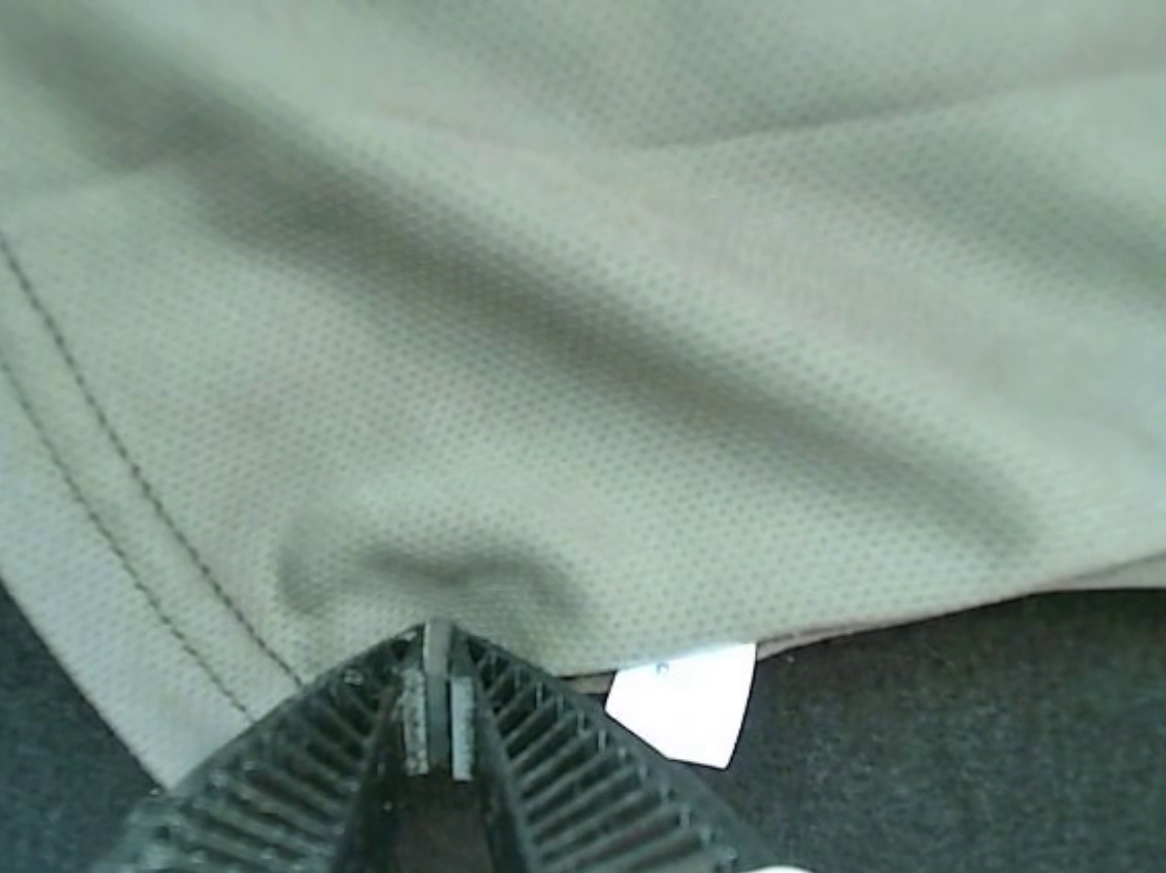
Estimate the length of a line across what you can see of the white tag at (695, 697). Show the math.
Actual size ≈ 2.3 cm
Endpoints: (613, 680), (744, 708)
Apparent size = sqrt((744 - 613)^2 + (708 - 680)^2) = 134 px
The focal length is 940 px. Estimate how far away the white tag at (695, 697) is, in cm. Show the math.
Distance = focal length * actual size / apparent size = 940 * 2.3 / 134 = 16.1 cm
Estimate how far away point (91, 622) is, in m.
0.14
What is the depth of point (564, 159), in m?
0.15
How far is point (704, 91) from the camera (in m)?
0.15
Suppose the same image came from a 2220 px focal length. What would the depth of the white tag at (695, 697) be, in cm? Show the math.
Distance = focal length * actual size / apparent size = 2220 * 2.3 / 134 = 38.1 cm
